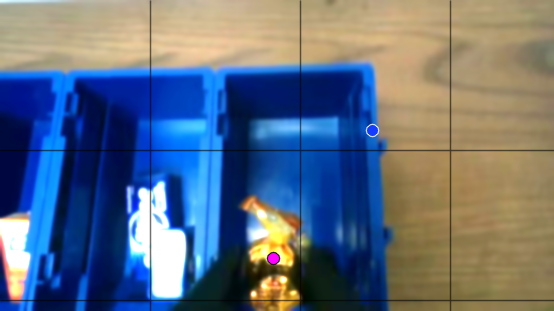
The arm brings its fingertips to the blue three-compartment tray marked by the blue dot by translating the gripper 5.7 centimeters to the right, 0.8 centimeters up and 8.7 centimeters forward.
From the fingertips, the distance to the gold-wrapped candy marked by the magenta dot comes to 1.6 centimeters.
